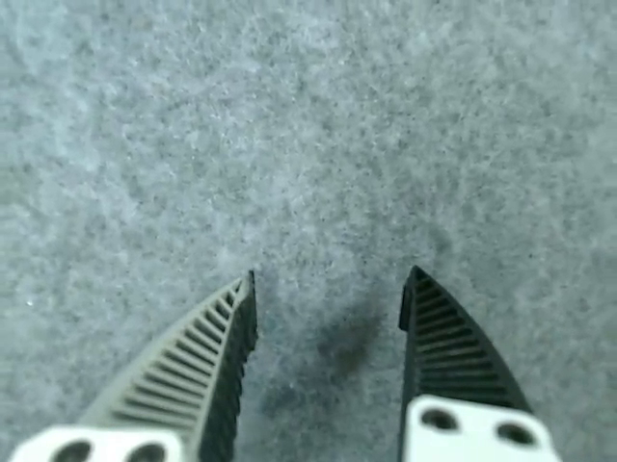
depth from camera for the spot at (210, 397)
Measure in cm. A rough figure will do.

It's about 8 centimetres away.

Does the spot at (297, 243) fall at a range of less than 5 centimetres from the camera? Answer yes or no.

No

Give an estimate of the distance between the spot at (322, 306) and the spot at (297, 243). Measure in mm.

About 19 millimetres.

